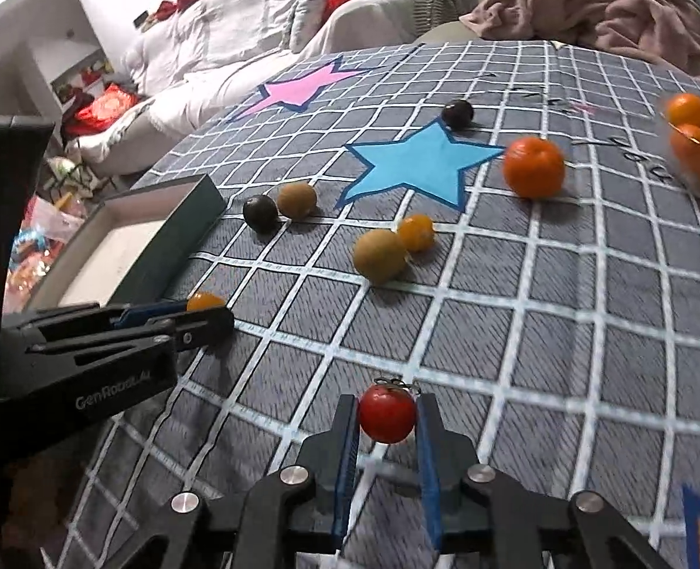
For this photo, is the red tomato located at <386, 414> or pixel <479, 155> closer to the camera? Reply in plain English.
Of the red tomato located at <386, 414> and pixel <479, 155>, nearest the camera position is the red tomato located at <386, 414>.
